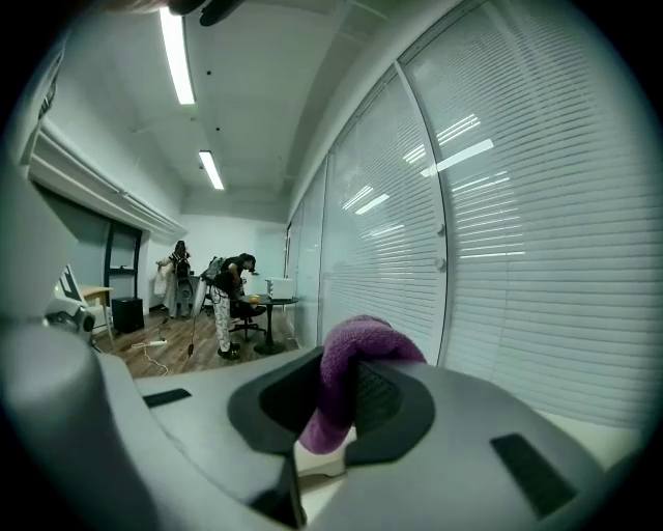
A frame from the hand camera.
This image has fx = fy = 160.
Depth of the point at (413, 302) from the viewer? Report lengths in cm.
50.8

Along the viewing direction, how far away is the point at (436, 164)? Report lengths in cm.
42.4

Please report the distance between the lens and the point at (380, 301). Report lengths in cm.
67.1

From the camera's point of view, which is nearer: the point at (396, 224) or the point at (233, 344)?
point at (396, 224)

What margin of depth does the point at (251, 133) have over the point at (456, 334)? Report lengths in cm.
174.9

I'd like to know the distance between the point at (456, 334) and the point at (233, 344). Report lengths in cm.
231.2

